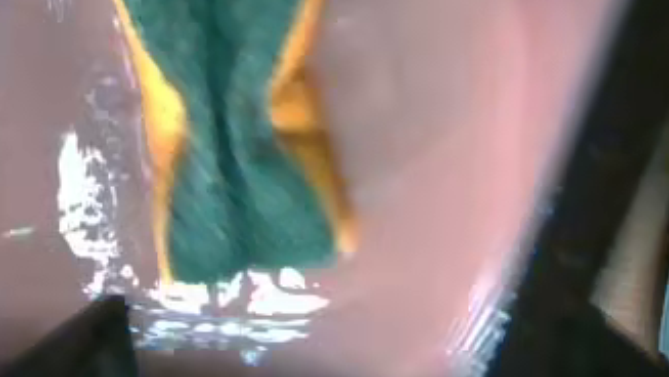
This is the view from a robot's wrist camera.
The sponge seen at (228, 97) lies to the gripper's left.
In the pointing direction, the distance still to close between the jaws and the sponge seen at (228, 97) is 7.1 cm.
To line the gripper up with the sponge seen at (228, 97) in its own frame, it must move 0.3 cm up.
